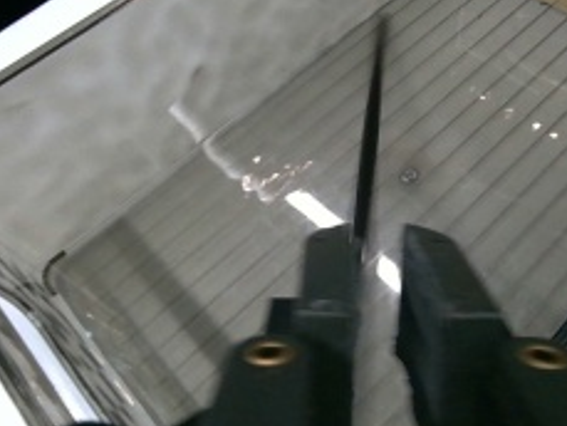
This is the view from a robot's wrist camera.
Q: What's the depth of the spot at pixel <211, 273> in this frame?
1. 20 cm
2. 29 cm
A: 1
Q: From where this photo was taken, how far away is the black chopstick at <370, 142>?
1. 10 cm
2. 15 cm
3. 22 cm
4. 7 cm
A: 3
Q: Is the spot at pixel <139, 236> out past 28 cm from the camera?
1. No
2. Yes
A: 1
